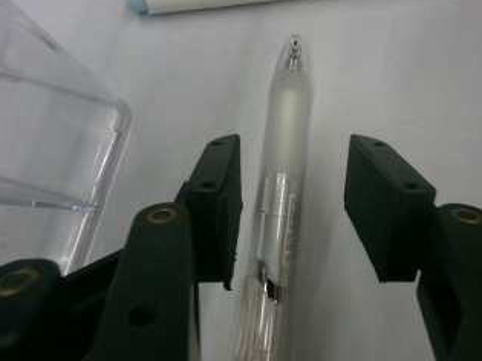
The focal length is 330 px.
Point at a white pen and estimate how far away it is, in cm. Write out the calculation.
Location: (289, 95)
Opposite edges: (262, 197), (300, 202)
Size in the image = sqrt((300 - 262)^2 + (202 - 197)^2) = 38 px
Real size: about 1.4 cm
Distance from the camera = focal length * real size / size in the image = 330 * 1.4 / 38 = 12.2 cm
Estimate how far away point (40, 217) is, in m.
0.124
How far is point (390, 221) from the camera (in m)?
0.076
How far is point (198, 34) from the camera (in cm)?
13.3
